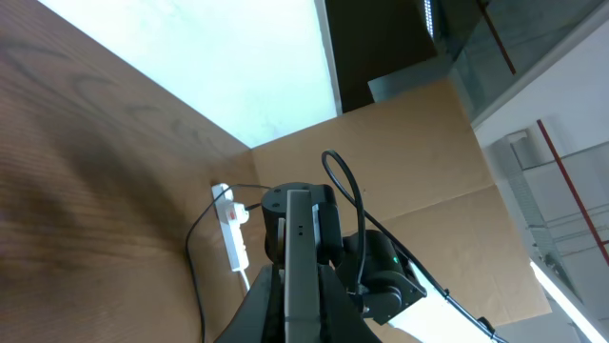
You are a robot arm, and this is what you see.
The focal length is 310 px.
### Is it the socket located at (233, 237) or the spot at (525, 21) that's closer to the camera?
The socket located at (233, 237).

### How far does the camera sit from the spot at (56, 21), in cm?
Approximately 42 centimeters.

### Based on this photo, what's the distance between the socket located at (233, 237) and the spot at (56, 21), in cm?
Approximately 49 centimeters.

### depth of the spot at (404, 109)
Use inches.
Approximately 42 inches.

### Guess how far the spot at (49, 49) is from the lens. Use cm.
Approximately 39 centimeters.

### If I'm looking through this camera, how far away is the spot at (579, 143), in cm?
Approximately 265 centimeters.

